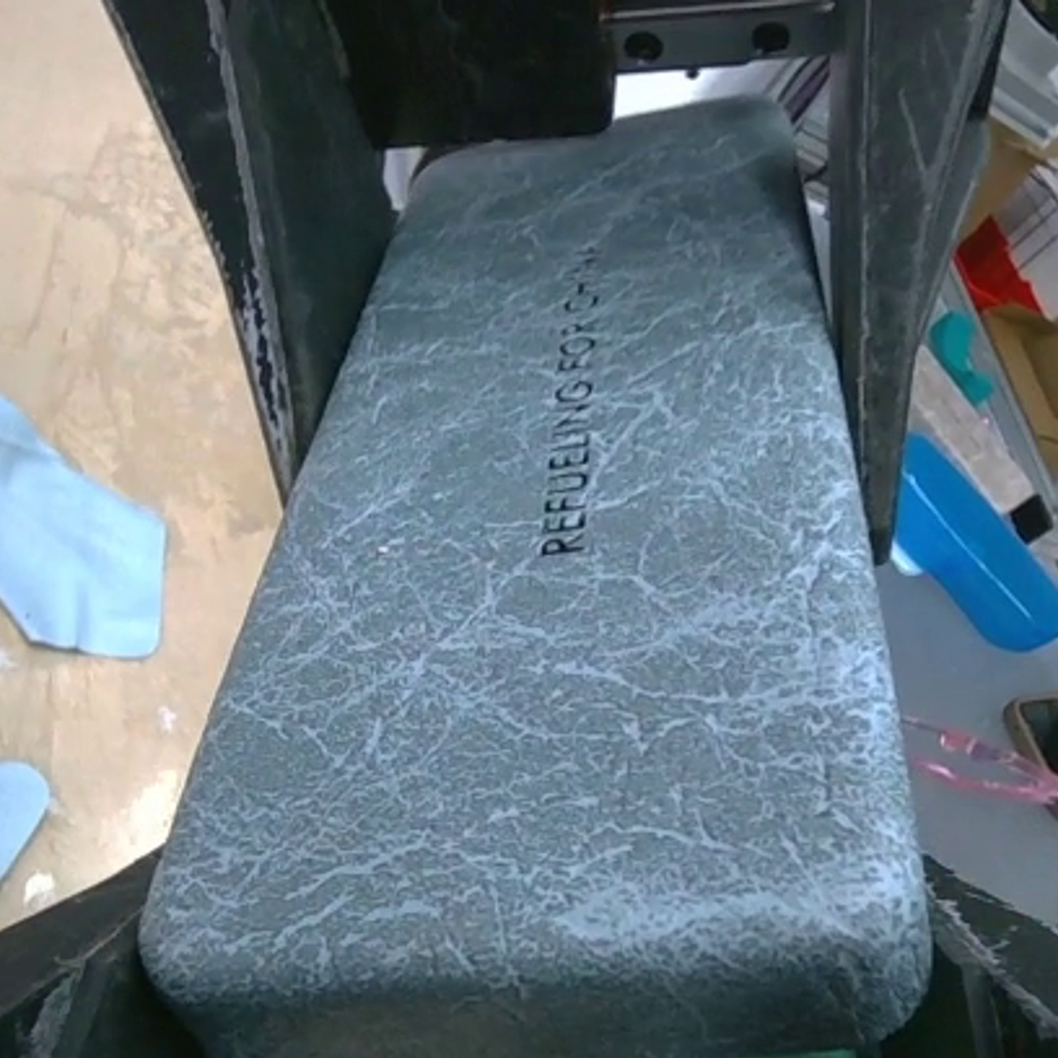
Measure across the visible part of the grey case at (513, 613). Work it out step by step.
Real size ≈ 6.3 cm
Edges: (235, 652), (870, 564)
Size in pixels = √((870 − 235)² + (652 − 564)²) = 641 px
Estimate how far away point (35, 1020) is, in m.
0.080
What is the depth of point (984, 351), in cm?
92.9
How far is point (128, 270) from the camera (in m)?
0.469
